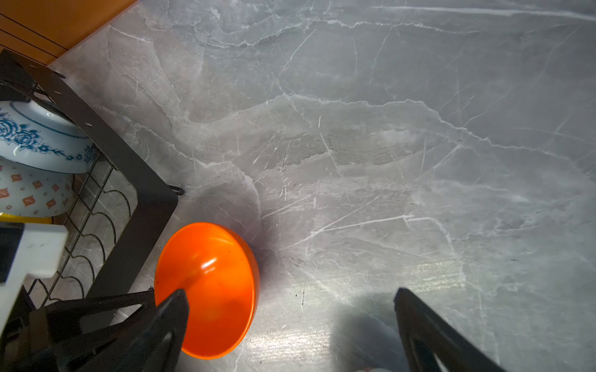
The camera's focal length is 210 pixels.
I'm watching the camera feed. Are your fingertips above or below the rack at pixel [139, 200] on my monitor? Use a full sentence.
The fingertips appear below the rack at pixel [139, 200] in the shot.
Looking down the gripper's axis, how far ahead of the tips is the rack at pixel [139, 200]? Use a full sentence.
The approach-axis offset between the TCP and the rack at pixel [139, 200] is 121 millimetres.
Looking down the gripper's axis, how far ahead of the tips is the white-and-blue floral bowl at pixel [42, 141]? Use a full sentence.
The approach-axis offset between the TCP and the white-and-blue floral bowl at pixel [42, 141] is 182 millimetres.
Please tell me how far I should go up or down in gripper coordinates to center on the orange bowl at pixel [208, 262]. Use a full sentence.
The up/down move of the end effector in its own frame that lines it up with the orange bowl at pixel [208, 262] is 97 millimetres down.
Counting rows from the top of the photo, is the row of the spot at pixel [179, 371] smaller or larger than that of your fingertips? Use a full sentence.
The row number is larger for the spot at pixel [179, 371].
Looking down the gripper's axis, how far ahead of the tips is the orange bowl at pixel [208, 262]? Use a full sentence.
The approach-axis offset between the TCP and the orange bowl at pixel [208, 262] is 111 millimetres.
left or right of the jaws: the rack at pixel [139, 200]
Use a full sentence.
With respect to the fingers, the rack at pixel [139, 200] is located on the left.
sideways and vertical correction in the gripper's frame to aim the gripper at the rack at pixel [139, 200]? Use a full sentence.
The alignment correction needed for the rack at pixel [139, 200] in gripper coordinates is 151 millimetres left and 25 millimetres down.
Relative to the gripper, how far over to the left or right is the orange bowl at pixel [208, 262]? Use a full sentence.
Measured left/right from the fingertips, the orange bowl at pixel [208, 262] sits 91 millimetres left.
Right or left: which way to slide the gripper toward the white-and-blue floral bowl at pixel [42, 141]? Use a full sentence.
To line up with the white-and-blue floral bowl at pixel [42, 141], the gripper must shift left.
